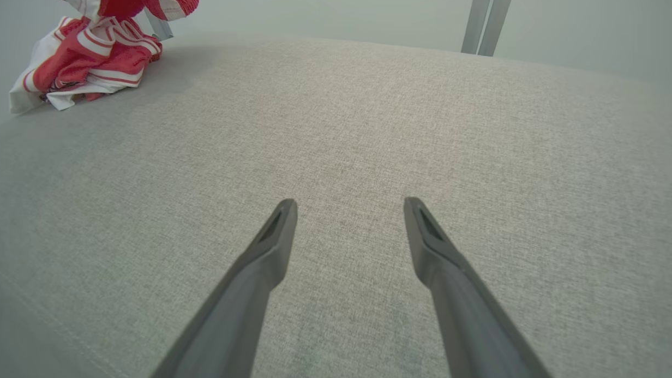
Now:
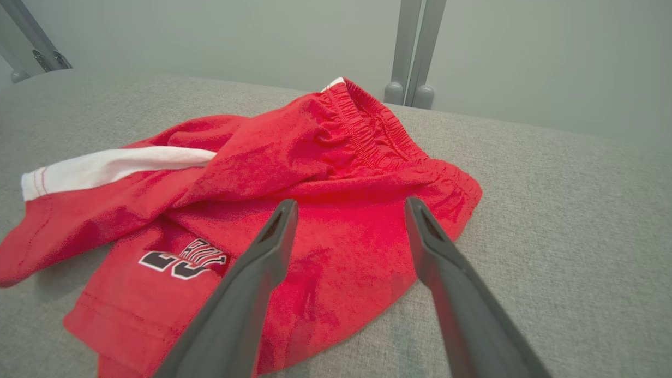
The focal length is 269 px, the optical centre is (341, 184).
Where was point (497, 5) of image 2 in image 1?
out of view
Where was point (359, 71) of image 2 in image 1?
[432, 48]
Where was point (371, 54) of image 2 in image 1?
[445, 32]
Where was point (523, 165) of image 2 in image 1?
[592, 80]
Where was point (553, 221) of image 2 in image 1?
[618, 106]
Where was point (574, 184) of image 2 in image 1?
[635, 92]
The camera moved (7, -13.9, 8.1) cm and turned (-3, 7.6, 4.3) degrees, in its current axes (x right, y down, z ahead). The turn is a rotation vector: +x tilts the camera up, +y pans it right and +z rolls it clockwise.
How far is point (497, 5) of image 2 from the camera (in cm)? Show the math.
Match in image 1: out of view, so can't triangulate
Depth by eye ≈ 43.6 cm
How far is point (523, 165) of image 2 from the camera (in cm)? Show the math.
Match in image 1: (592, 80)
Lens distortion: too large to triangulate
Depth by eye ≈ 24.6 cm
